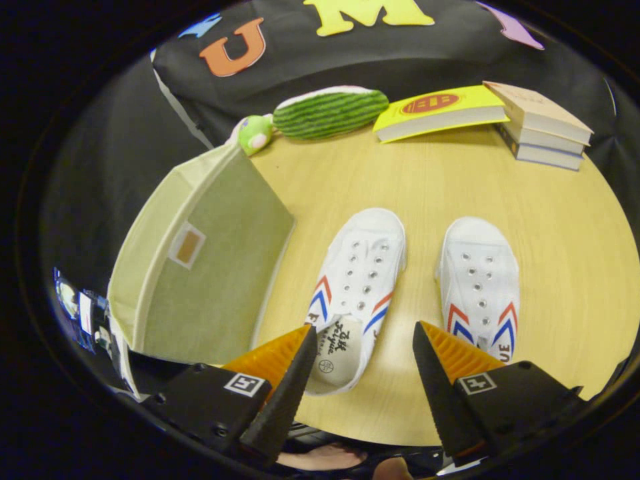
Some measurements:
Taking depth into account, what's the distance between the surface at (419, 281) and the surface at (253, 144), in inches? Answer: 22.4
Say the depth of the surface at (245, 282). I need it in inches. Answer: 10.5
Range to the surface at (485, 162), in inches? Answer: 10.6
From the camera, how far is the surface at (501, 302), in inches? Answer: 5.0
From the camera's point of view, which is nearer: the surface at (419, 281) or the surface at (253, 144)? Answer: surface at (419, 281)
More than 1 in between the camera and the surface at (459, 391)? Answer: Yes.
